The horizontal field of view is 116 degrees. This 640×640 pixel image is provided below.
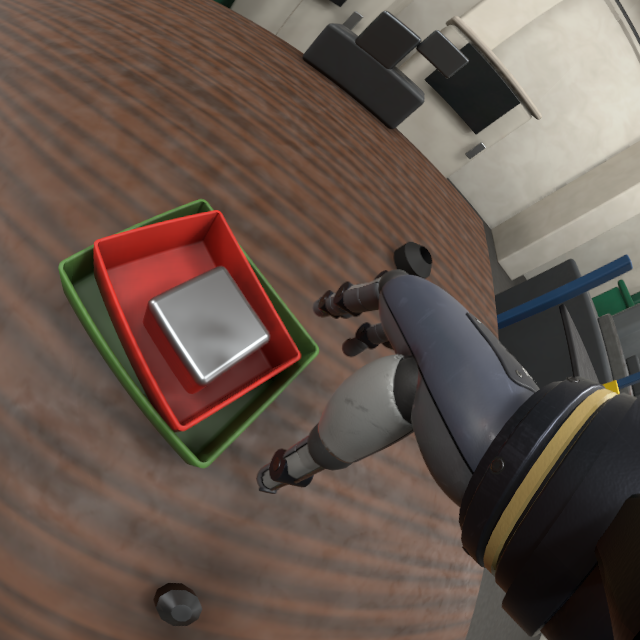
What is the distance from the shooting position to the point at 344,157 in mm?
646

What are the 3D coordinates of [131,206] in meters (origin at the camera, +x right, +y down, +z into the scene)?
(-0.226, -0.136, 0.317)

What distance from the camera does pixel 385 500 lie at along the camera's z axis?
14.97 inches

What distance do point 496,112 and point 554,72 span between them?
1976mm

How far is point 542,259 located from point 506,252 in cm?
54.3

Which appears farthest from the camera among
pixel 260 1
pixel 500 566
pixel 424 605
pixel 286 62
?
pixel 260 1

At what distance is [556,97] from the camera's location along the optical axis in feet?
8.196

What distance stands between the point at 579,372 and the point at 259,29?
161.2 centimetres

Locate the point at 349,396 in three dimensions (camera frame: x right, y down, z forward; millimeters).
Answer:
(10, 26, 104)

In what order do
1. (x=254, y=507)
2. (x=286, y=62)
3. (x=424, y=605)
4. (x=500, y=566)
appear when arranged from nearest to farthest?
(x=500, y=566)
(x=254, y=507)
(x=424, y=605)
(x=286, y=62)

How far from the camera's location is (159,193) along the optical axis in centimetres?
34.5

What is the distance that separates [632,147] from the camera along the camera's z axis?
231.9 cm

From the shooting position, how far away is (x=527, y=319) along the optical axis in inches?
91.29

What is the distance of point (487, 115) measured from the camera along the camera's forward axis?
1.987 m

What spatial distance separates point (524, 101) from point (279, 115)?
2536mm

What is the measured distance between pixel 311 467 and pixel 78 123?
509 mm

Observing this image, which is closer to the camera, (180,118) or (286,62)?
(180,118)

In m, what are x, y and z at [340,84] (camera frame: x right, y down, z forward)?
(0.066, -0.755, 0.820)

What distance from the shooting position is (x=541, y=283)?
235.7 centimetres

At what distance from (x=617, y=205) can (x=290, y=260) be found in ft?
14.649

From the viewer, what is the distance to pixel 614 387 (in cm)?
93.0

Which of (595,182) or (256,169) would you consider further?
(595,182)

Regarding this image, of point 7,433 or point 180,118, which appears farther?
point 180,118
